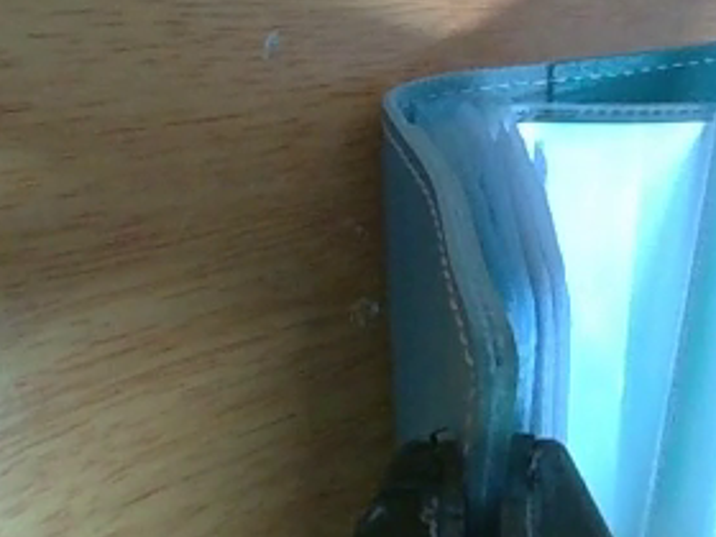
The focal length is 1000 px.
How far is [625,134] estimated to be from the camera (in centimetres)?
14.3

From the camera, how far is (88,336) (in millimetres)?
124

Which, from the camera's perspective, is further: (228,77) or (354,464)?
(354,464)

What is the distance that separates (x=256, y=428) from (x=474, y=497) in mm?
65

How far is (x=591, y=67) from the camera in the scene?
0.147 metres

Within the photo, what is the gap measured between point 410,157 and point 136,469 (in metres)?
0.052

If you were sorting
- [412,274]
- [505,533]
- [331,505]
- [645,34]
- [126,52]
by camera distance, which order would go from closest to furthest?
[505,533]
[126,52]
[412,274]
[331,505]
[645,34]

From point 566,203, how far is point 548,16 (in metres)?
0.040

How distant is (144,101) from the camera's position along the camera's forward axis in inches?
4.70

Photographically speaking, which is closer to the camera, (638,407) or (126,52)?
(126,52)

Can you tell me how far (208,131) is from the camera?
0.416ft

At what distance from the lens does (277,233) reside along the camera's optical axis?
13.9cm

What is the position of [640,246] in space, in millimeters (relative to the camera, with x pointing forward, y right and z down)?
(151, 43, -3)

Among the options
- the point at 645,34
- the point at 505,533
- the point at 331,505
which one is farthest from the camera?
the point at 645,34

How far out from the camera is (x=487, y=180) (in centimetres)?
12.8

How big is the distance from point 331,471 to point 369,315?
0.025m

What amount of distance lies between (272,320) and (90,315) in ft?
0.091

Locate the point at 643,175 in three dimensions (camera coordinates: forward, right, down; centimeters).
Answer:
(14.6, 4.3, -1.4)

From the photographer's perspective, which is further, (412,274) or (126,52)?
(412,274)

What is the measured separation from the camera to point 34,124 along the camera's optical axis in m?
0.111

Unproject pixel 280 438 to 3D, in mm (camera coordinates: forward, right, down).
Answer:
(151, -11, 24)

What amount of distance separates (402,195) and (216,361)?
3.3cm

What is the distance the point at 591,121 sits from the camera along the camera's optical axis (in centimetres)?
14.3
